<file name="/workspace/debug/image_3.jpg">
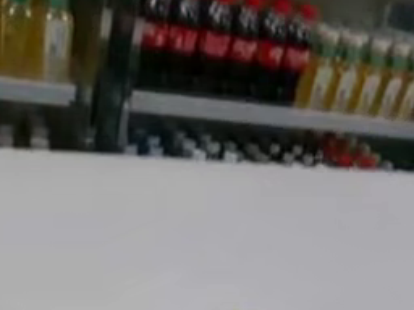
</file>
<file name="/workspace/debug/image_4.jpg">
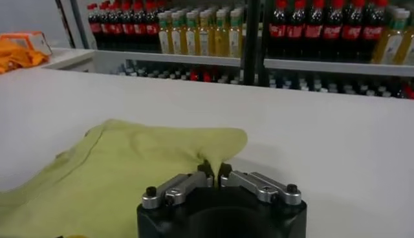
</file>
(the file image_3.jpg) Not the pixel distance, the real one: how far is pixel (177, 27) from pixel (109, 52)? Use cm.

19.7cm

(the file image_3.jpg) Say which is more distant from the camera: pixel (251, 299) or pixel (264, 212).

Pixel (264, 212)

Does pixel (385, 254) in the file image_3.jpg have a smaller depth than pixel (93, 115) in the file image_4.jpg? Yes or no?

No

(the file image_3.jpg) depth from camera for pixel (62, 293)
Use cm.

35.9cm

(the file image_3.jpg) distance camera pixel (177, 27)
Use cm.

111.4cm

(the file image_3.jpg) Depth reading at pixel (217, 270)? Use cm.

43.1cm

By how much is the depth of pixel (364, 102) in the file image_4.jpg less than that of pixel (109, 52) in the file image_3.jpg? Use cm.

53.1cm

